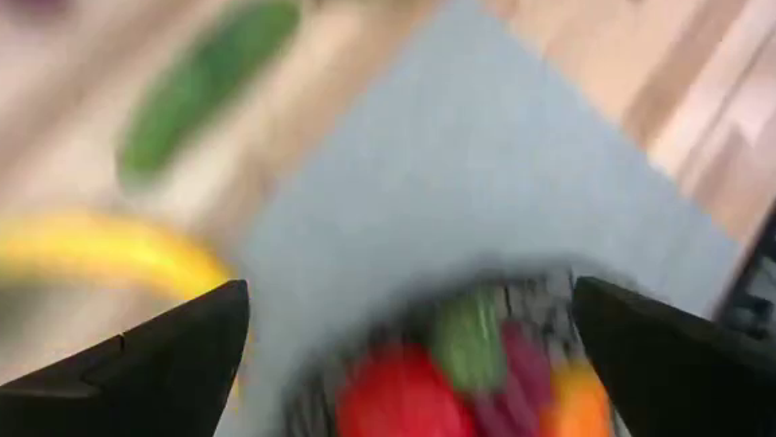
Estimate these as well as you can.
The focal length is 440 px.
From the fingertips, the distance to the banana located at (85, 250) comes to 24 centimeters.
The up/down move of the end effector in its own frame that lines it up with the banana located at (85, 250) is 5 centimeters down.
